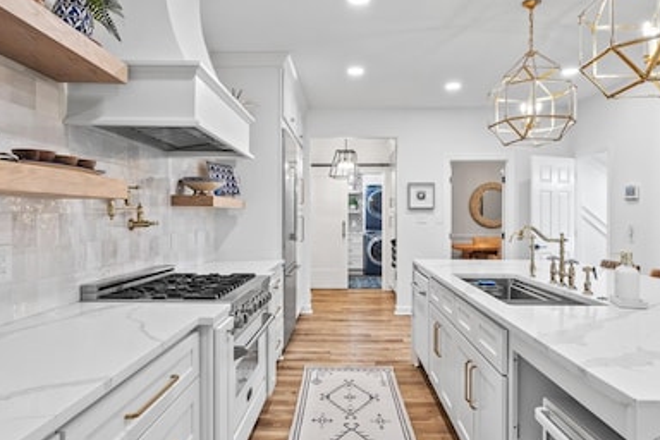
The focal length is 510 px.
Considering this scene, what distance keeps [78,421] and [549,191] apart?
6238 millimetres

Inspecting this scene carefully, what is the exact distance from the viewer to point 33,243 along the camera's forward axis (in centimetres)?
185

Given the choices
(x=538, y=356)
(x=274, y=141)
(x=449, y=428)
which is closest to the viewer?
(x=538, y=356)

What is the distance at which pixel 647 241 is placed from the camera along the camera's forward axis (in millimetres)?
5006

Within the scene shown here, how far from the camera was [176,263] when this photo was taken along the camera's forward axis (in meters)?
3.32

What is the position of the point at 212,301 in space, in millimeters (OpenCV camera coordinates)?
(-483, 333, 2089)

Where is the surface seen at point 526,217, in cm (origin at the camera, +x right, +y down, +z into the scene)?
(259, -4, 668)

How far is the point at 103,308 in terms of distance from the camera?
1981 mm

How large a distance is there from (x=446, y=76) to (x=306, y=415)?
3.59m

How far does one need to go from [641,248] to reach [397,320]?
8.76ft

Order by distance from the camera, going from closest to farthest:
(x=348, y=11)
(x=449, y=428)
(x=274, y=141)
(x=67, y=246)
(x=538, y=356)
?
1. (x=538, y=356)
2. (x=67, y=246)
3. (x=449, y=428)
4. (x=348, y=11)
5. (x=274, y=141)

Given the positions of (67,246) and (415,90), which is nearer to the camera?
(67,246)

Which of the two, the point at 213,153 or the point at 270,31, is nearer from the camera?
the point at 213,153

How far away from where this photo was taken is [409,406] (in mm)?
3255

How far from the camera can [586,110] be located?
6358mm

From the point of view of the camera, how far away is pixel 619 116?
5.51 meters

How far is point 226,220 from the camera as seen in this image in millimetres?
4407

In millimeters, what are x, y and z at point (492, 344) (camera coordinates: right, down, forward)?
(641, 490, 2010)

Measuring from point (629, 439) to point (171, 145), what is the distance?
2.57m

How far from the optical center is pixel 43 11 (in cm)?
144

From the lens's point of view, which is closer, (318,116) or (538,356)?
(538,356)

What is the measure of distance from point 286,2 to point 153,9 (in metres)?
1.24

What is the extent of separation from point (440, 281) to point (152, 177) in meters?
1.81
